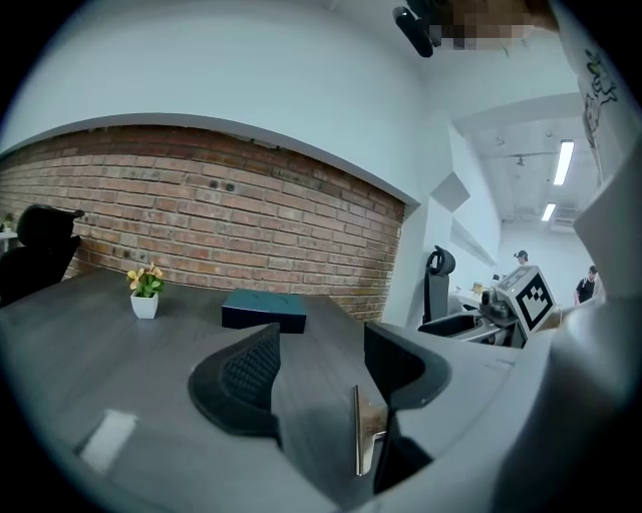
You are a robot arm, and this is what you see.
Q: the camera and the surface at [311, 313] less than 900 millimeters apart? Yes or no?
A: Yes.
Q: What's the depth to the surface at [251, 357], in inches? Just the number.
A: 2.4
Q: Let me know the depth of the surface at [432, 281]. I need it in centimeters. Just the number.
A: 69.5
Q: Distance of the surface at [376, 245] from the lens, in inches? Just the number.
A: 36.1
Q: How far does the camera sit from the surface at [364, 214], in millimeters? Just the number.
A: 844
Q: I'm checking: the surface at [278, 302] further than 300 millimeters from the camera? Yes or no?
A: Yes.
